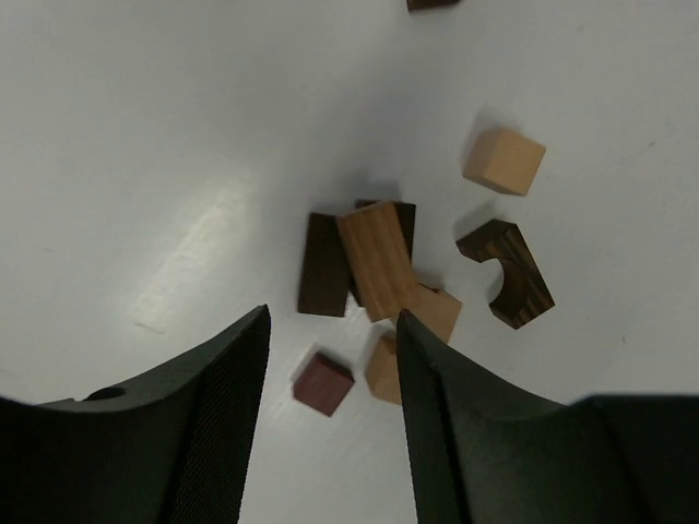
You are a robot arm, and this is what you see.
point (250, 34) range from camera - 23 cm
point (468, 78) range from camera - 25 cm
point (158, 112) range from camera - 24 cm
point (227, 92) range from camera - 24 cm
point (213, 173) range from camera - 25 cm
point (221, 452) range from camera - 9 cm
